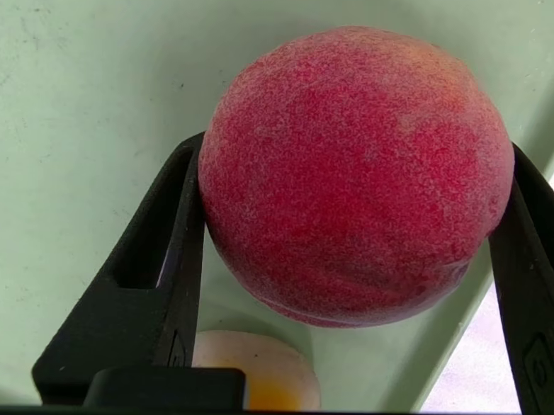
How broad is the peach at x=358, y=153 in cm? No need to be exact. About 6 cm
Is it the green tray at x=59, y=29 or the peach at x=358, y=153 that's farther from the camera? The green tray
